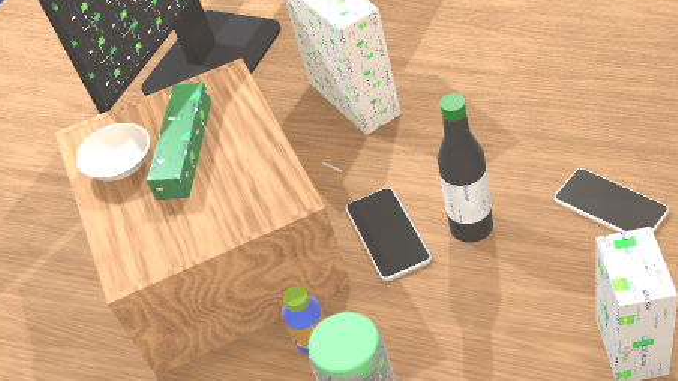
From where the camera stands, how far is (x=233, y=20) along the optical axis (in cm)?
169.2

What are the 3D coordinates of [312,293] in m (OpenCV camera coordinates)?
(-0.033, 0.133, 1.244)

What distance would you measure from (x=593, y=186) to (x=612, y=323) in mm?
295

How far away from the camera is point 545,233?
1.257 m

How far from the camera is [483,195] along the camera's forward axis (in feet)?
3.992

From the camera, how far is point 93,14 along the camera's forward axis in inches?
53.39

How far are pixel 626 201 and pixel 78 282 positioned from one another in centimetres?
76.2

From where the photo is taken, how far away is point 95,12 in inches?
53.48

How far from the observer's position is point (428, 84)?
149.9 cm

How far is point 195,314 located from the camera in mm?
1186

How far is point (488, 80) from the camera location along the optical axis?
147.9 centimetres

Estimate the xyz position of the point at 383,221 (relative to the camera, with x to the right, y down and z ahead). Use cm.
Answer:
(6.2, 4.3, 131.9)

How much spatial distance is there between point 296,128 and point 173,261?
0.414 meters
